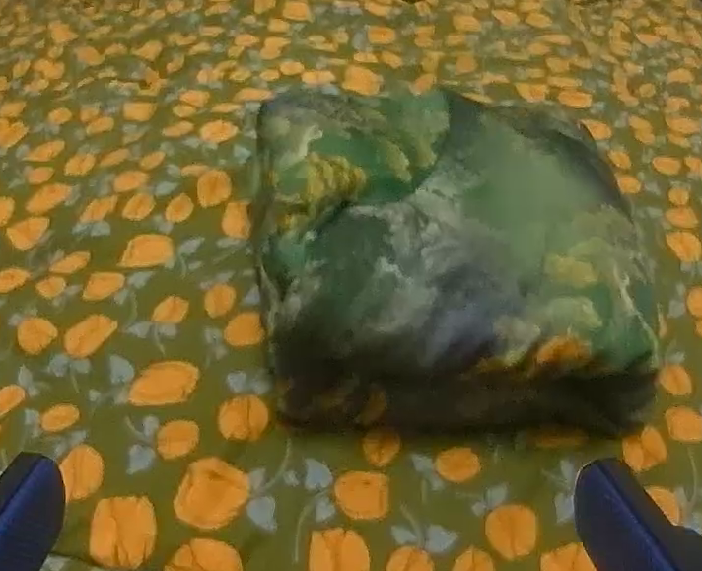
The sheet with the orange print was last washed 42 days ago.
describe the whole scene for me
A folded, cushion-like bundle of fabric with a cloudy green, grey and yellow pattern lies on a green sheet printed with orange shapes and grey-blue leaves. The tips of dark blue gripper fingers show at the bottom left and bottom right.

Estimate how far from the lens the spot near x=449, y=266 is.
approx. 34.5cm

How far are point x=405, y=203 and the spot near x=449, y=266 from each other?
approx. 5.3cm

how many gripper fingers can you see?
Two

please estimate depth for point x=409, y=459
approx. 38.2cm

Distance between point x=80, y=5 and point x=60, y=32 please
approx. 18.0cm

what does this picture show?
A gripper's view of a folded green and grey patterned fabric bundle resting on a green sheet with an orange print.

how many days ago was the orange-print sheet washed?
It was last washed 42 days ago.

